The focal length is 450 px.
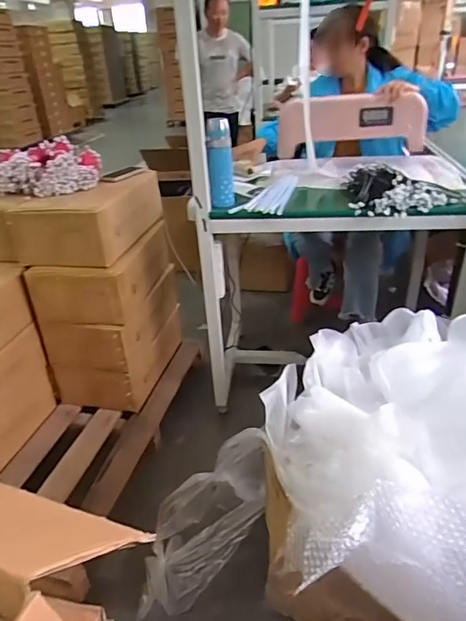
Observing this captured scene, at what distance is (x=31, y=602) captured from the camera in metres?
0.365

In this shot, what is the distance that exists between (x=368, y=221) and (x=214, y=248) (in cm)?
45.6

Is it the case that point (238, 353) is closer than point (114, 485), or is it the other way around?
point (114, 485)

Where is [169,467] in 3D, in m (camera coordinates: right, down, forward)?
(-0.213, 0.527, 1.515)

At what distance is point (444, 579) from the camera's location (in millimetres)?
538

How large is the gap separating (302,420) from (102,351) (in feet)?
3.413

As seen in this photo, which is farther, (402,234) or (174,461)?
(402,234)

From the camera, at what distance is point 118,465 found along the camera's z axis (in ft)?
4.499

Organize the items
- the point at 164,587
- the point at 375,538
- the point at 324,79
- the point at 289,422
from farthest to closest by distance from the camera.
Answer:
1. the point at 324,79
2. the point at 164,587
3. the point at 289,422
4. the point at 375,538

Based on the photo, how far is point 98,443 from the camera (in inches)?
57.23

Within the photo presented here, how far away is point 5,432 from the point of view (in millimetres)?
1330

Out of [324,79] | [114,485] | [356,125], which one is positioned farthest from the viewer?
[324,79]

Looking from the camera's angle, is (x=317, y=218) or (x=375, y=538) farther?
(x=317, y=218)

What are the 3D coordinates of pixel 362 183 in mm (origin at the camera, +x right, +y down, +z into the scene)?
(388, -380, 1356)

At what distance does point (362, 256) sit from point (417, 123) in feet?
1.692

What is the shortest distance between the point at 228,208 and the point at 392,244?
2.863ft

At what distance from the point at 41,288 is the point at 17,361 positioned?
30.1cm

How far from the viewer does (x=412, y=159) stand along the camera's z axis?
1562 millimetres

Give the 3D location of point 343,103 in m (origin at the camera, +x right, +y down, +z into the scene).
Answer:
(0.366, -0.684, 1.495)

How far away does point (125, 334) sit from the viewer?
144.1 centimetres

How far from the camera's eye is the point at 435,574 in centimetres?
54.3

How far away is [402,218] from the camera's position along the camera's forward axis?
1.211 m

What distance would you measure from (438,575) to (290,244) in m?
1.497
